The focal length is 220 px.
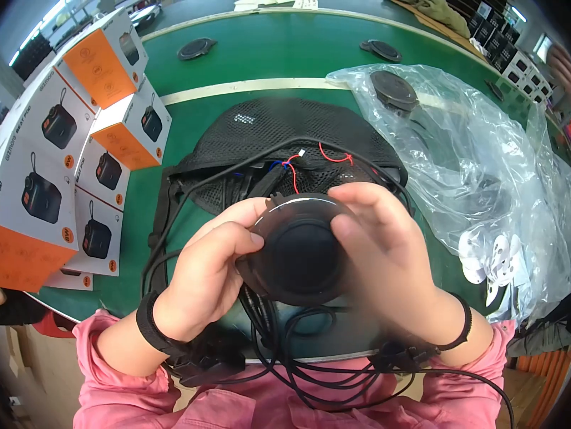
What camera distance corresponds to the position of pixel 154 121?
25.9 centimetres

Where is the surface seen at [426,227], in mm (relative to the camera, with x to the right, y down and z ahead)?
(197, 17, 260)

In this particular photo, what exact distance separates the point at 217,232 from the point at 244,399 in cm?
19.4

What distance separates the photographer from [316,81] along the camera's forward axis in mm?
337

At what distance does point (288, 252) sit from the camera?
15.7 centimetres

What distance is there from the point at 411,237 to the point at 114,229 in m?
0.343

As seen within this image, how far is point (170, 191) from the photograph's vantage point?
26.2cm

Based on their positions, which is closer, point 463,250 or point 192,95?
point 463,250

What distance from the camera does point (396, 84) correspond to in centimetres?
30.5

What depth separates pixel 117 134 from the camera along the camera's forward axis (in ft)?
0.656

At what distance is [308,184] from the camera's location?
0.215 m

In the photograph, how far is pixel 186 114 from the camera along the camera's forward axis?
32.1 cm

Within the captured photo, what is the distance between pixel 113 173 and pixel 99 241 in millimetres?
102

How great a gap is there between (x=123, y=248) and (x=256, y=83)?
343 millimetres

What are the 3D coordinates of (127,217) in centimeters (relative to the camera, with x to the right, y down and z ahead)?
(-23.3, 0.4, 26.3)

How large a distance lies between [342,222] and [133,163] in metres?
0.300

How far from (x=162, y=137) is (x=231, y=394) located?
1.193ft

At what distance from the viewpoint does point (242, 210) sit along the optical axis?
15.9 cm

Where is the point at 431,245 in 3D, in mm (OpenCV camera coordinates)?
(203, 42, 253)
